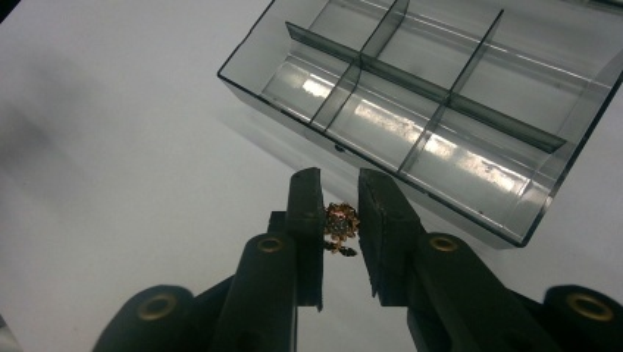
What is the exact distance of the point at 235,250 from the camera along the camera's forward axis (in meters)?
0.205

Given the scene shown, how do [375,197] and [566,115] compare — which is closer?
[375,197]

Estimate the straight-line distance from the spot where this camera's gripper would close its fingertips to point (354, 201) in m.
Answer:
0.084

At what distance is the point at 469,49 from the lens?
20.0cm

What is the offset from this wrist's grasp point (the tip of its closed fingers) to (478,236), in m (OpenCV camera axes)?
(0.077, 0.023, 0.050)

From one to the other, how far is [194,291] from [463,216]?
166mm

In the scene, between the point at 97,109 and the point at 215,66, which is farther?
the point at 97,109

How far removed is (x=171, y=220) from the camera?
0.224 meters

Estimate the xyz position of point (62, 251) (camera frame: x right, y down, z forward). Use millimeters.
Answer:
(-188, 57, 240)

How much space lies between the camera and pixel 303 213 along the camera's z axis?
0.079 metres

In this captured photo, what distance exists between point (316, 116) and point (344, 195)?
51 millimetres

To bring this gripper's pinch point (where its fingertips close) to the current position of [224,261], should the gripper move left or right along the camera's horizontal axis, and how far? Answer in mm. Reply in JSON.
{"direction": "left", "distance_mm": 64}

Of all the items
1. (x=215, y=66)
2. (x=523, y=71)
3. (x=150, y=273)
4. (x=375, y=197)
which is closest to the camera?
(x=375, y=197)

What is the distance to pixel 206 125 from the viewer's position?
239 mm

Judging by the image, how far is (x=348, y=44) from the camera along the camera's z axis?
0.226 m

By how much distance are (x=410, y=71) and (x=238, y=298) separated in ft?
0.635

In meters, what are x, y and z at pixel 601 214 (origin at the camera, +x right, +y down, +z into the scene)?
(0.147, 0.019, 0.159)

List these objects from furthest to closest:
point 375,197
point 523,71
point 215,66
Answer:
point 215,66, point 523,71, point 375,197

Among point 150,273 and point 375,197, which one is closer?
point 375,197

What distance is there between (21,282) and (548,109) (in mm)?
379

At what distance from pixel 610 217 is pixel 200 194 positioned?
0.775 ft

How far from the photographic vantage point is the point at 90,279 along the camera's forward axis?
0.745 feet

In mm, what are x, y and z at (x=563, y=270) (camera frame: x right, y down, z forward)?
(126, 47, 157)

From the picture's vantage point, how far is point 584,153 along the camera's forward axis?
169mm

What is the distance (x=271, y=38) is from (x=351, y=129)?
0.267 ft

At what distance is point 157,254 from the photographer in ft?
0.718

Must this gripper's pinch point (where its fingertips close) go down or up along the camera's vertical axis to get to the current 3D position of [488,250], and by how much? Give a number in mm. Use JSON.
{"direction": "down", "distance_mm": 31}
